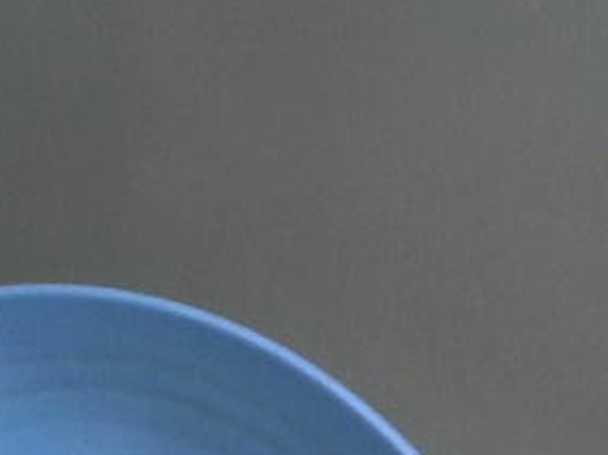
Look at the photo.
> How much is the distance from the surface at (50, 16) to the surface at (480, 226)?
Looks like 0.124 metres.
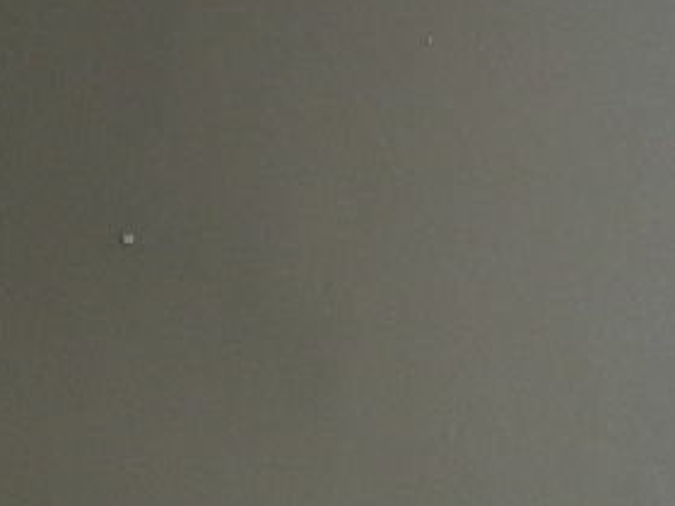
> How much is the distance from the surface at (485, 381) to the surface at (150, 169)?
Looks like 0.088 metres.
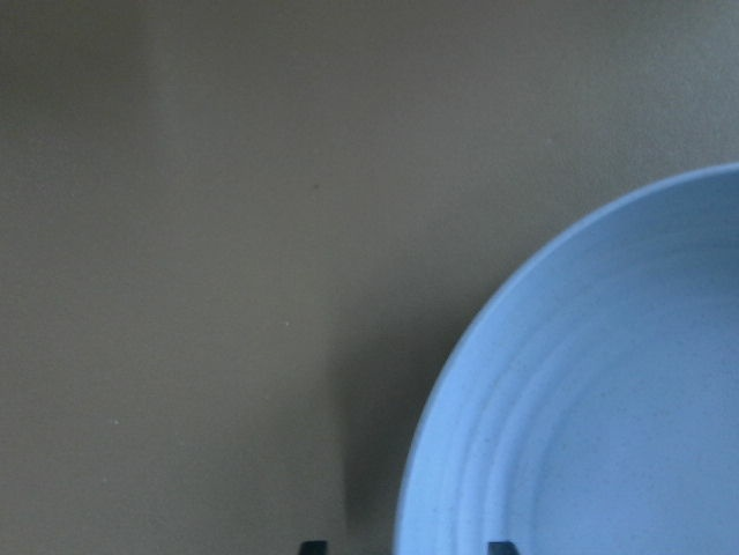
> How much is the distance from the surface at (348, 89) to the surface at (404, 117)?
Looks like 0.022 metres.
